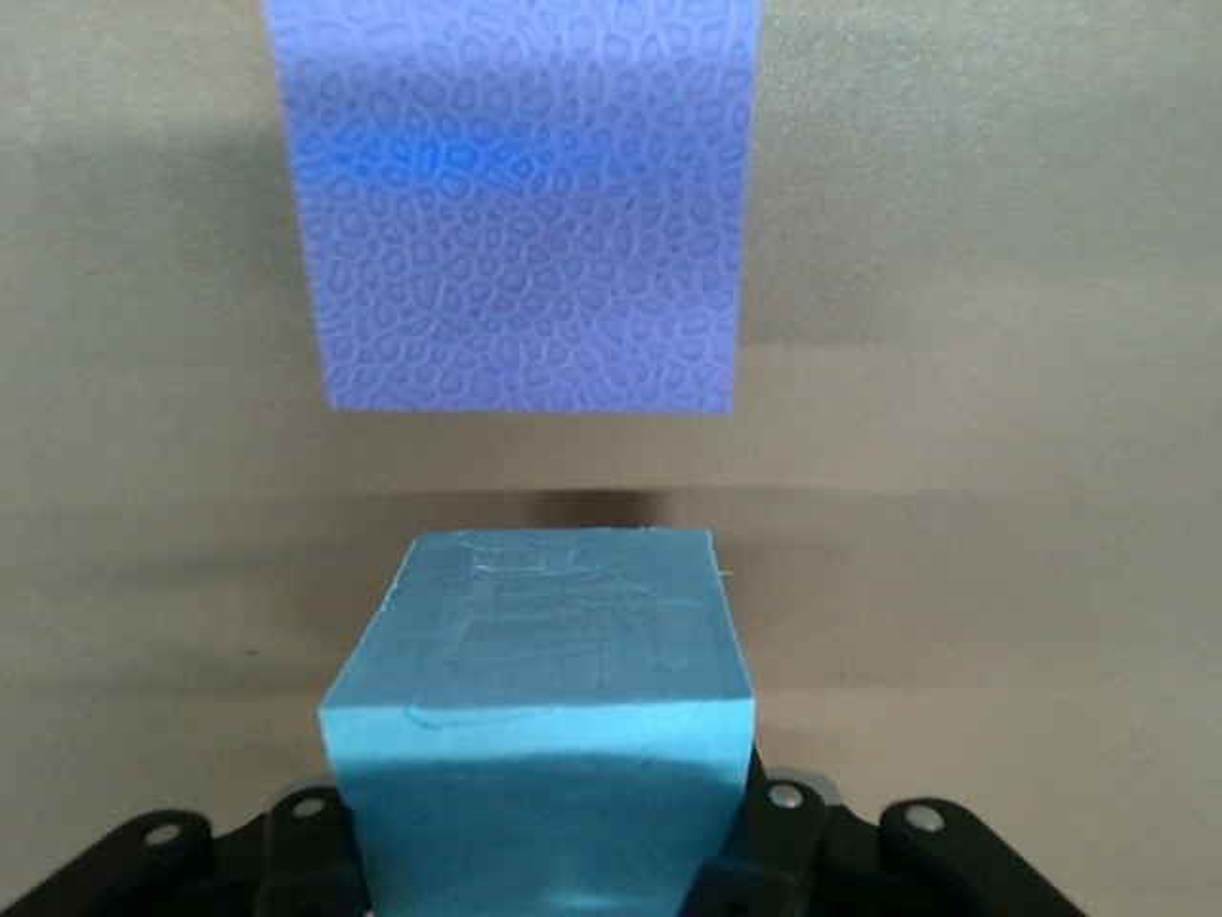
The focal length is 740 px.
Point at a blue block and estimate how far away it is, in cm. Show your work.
Position in the image: (541, 705)
Endpoints: (321, 723), (753, 723)
Size in the image = 753 - 321 = 432 px
Actual size ≈ 6.3 cm
Depth = focal length * actual size / size in the image = 740 * 6.3 / 432 = 10.8 cm
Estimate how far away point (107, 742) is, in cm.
23.5
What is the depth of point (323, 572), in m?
0.205
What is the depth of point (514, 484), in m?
0.192
